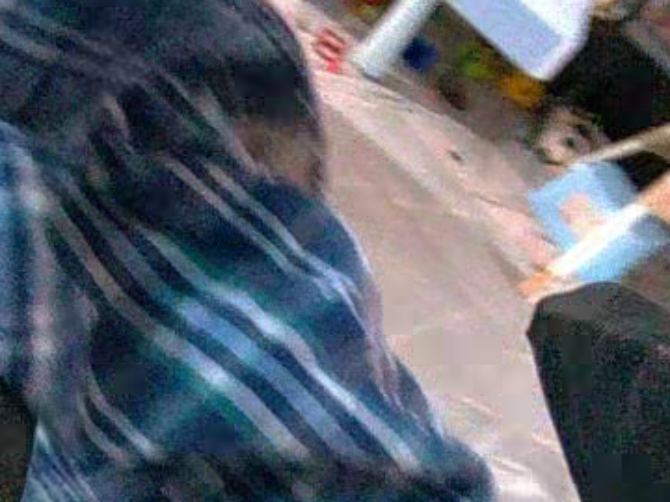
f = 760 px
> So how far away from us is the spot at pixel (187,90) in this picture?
4.0 in
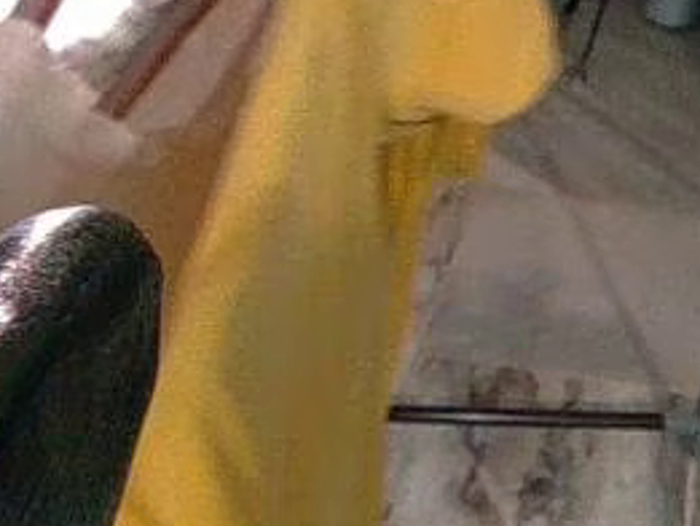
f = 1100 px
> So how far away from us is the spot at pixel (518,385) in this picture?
44.5 in
